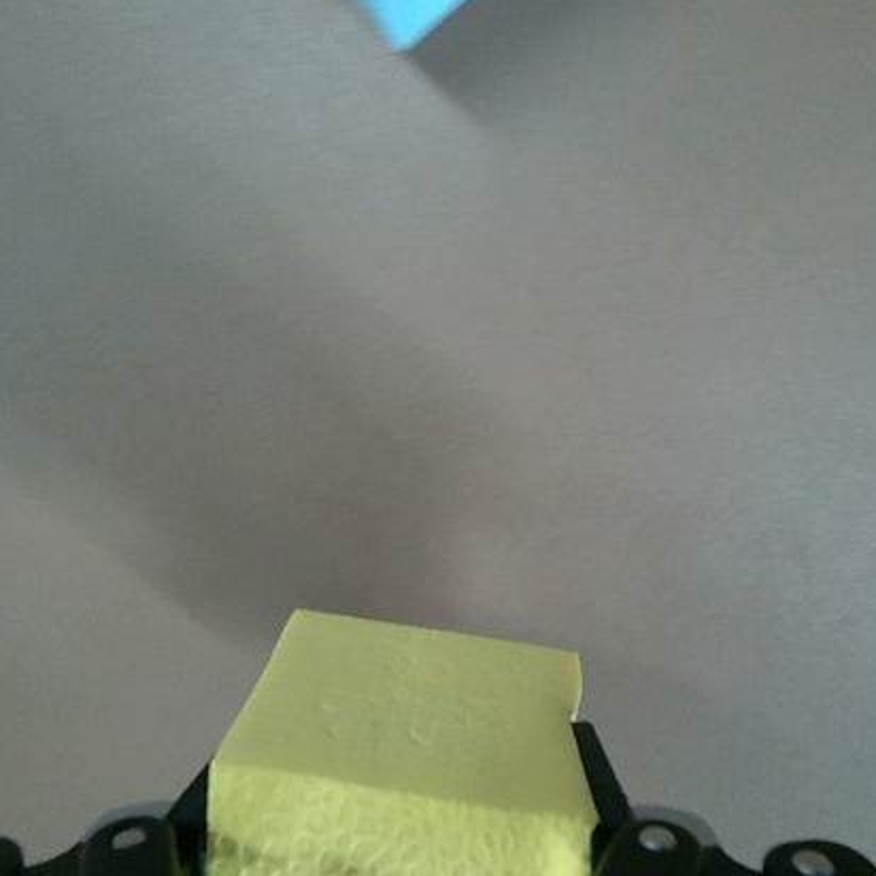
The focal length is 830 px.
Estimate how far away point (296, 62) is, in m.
0.214
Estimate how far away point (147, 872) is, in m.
0.105
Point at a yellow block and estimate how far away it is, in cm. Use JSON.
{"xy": [405, 815], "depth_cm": 12.1}
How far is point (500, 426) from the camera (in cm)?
23.1
